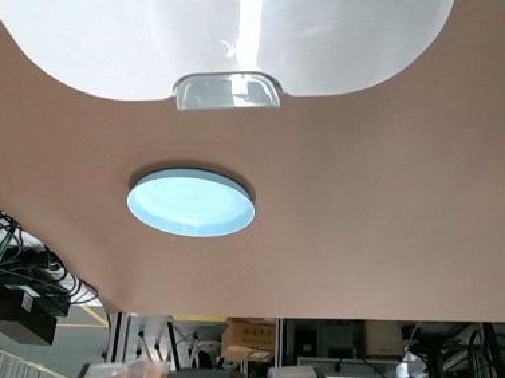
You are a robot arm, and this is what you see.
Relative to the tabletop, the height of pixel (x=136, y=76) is 151 millimeters.
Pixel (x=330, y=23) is 150 millimeters above the tabletop.
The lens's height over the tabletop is 360 millimeters.
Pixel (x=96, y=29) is 150 millimeters above the tabletop.
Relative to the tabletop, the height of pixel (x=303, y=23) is 150 millimeters.
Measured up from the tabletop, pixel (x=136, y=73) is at 151 millimeters.
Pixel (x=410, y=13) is 149 millimeters above the tabletop.
